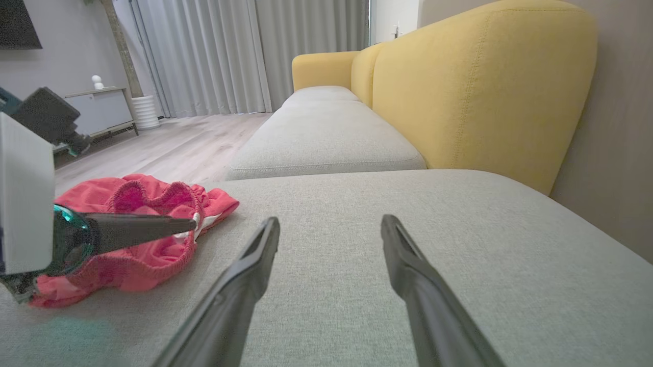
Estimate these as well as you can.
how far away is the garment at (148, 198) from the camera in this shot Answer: roughly 28.2 centimetres
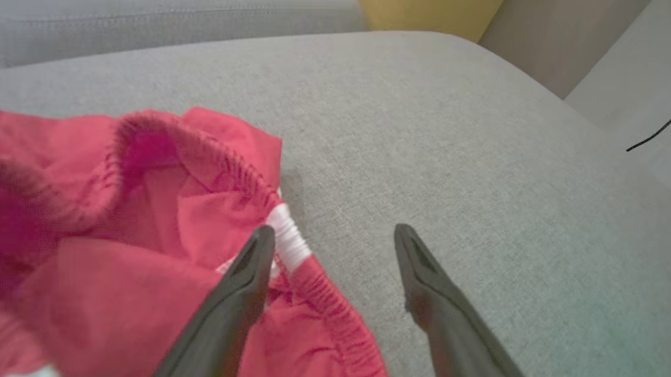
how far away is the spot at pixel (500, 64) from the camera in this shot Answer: roughly 42.3 centimetres
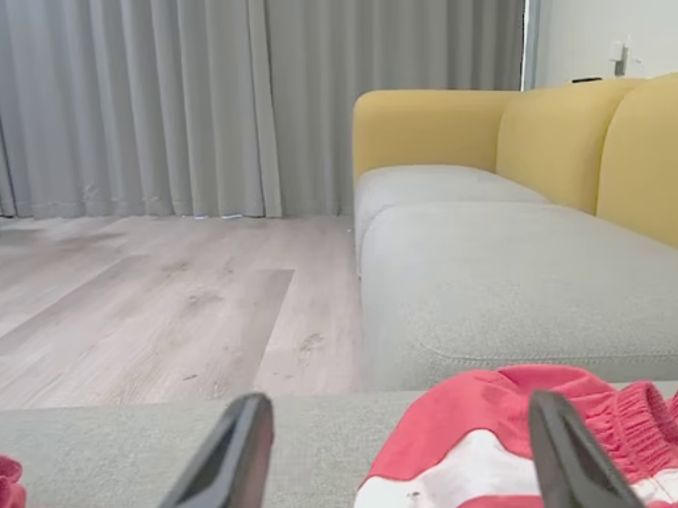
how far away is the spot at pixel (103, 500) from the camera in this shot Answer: roughly 33.8 centimetres
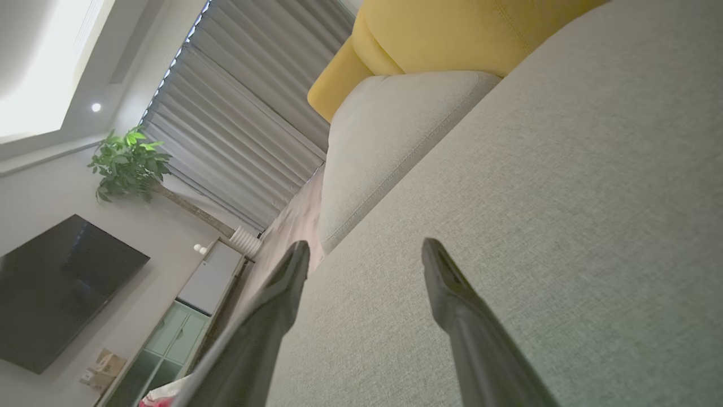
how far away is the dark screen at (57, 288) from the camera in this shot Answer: roughly 187.9 centimetres
